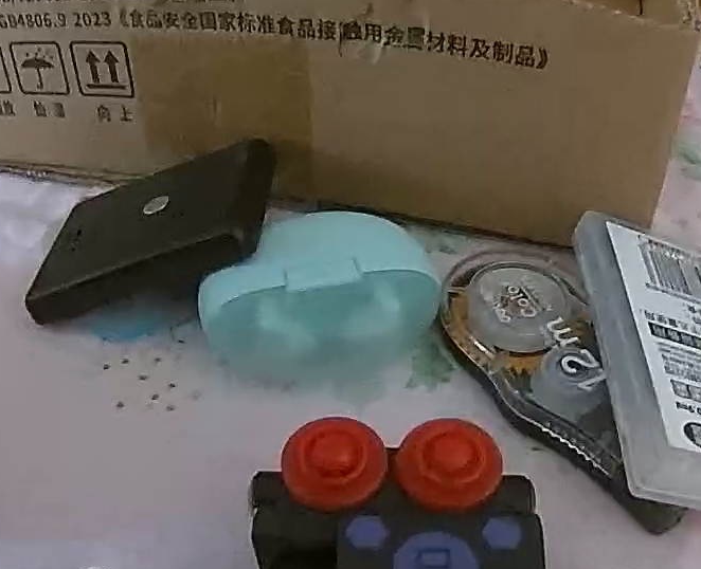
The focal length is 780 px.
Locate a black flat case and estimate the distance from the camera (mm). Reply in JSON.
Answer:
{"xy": [153, 236], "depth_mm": 197}

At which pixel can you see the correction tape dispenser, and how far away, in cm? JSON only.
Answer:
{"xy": [513, 333], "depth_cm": 18.6}

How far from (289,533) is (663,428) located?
0.250ft

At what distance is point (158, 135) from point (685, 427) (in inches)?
6.73

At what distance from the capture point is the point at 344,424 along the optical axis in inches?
5.12

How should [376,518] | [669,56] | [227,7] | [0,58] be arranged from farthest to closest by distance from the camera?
[0,58]
[227,7]
[669,56]
[376,518]

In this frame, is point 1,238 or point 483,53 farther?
point 1,238

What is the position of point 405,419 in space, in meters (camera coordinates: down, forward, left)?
(0.031, 0.180, -0.013)

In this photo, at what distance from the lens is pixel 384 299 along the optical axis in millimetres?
183

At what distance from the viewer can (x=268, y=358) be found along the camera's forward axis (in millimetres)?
183

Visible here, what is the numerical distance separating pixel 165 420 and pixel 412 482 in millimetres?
76

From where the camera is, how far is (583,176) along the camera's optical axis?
202 millimetres

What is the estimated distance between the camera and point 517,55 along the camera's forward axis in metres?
0.186

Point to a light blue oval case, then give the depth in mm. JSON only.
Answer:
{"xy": [312, 307], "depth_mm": 181}

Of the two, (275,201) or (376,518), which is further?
(275,201)

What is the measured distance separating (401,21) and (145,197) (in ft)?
0.278

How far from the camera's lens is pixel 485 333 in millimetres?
190

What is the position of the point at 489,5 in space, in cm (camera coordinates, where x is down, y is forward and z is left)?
(-6.8, 18.0, -3.2)

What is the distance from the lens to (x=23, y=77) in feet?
0.764

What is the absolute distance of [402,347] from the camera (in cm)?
18.6
